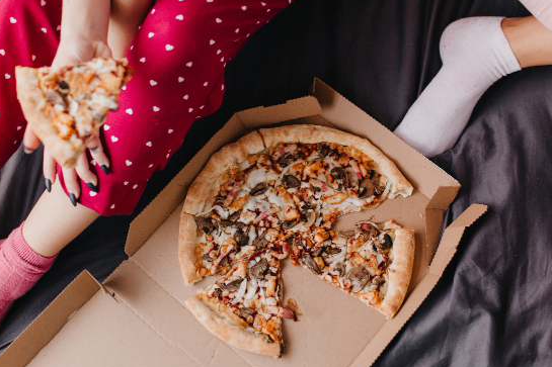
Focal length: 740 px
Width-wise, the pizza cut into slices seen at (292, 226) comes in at 30.3 centimeters.
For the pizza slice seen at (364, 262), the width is 9.5 centimeters.
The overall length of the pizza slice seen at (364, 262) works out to 15.1 centimeters.
